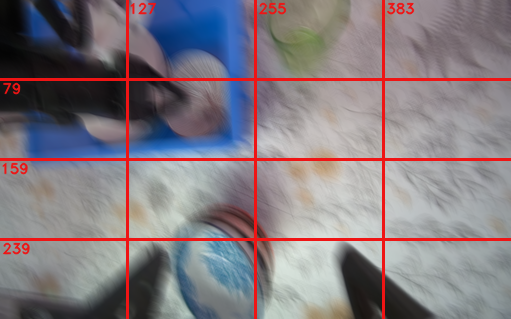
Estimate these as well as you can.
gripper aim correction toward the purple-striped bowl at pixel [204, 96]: 73 mm left; 38 mm up
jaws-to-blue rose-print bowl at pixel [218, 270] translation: 44 mm left; 154 mm down; 91 mm forward
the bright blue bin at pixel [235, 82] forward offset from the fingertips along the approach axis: 153 mm
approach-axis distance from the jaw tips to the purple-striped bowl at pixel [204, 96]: 233 mm
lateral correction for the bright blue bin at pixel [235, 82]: left
